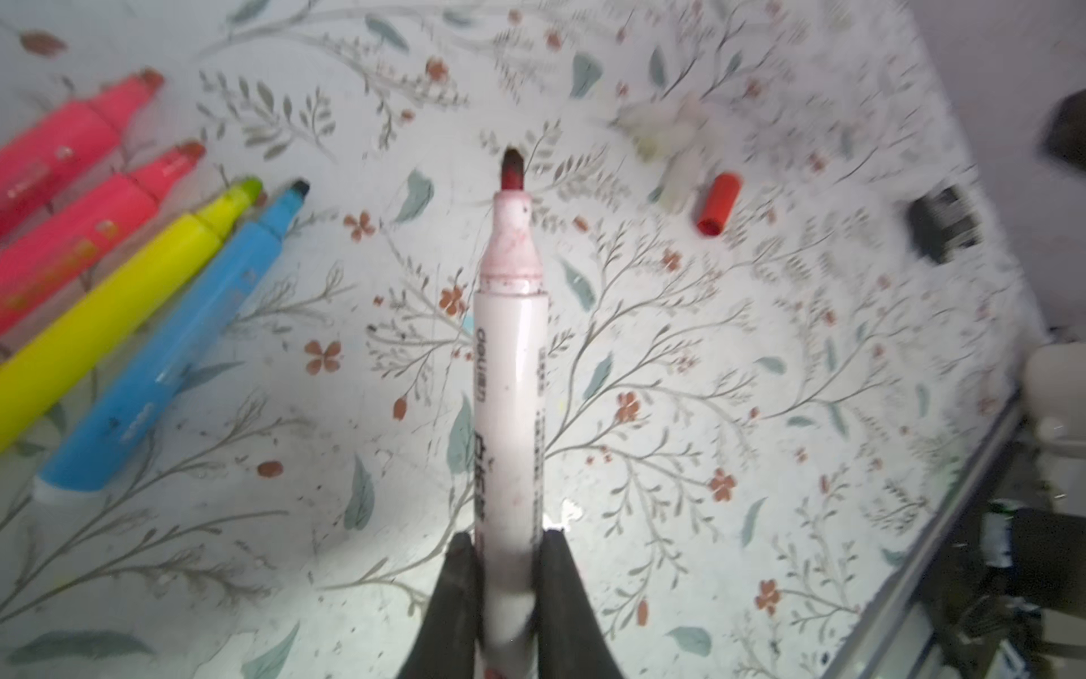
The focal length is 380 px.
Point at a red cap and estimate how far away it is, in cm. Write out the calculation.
Position in the image: (729, 182)
Edges: (707, 234), (732, 174)
Span in the image = √((732 − 707)² + (234 − 174)²) = 65 px
Real span ≈ 3.8 cm
Distance = focal length × real span ÷ span in the image = 380 × 3.8 ÷ 65 = 22.2 cm
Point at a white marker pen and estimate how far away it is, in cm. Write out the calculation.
Position in the image: (511, 298)
Edges: (474, 414), (543, 414)
Span in the image = 543 − 474 = 69 px
Real span ≈ 1.4 cm
Distance = focal length × real span ÷ span in the image = 380 × 1.4 ÷ 69 = 7.7 cm
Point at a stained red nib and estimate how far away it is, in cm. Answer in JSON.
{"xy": [518, 175], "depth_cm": 7.7}
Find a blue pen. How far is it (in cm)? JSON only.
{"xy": [92, 456], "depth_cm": 11.4}
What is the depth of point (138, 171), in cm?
13.1
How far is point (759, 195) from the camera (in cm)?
26.5
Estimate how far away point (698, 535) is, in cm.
20.4
